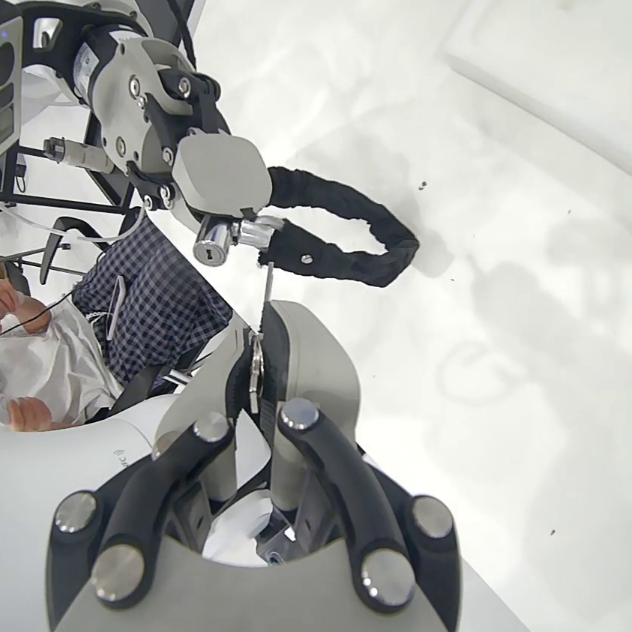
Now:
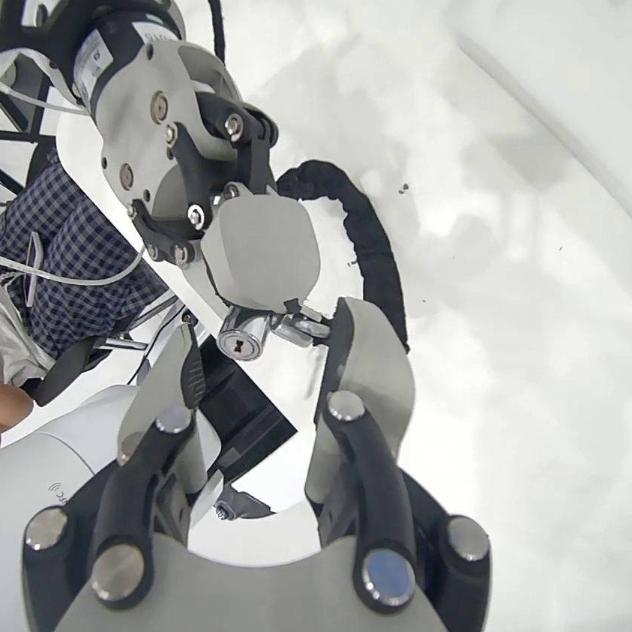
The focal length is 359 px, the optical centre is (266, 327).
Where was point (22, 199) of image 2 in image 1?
[112, 249]
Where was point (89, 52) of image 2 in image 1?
moved
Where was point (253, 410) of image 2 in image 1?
hidden
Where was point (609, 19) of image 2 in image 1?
[564, 20]
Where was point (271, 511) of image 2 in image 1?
hidden
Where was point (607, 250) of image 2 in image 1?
[612, 207]
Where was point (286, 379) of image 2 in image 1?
hidden
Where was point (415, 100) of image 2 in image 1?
[423, 116]
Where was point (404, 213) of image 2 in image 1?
[424, 206]
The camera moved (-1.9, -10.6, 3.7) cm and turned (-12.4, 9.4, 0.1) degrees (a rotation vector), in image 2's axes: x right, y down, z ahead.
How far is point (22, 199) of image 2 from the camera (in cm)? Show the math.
Match in image 1: (112, 249)
Lens distortion: too large to triangulate
Depth ≈ 69.1 cm
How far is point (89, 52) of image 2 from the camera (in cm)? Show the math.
Match in image 1: it moved, so can't triangulate
Depth ≈ 15.1 cm
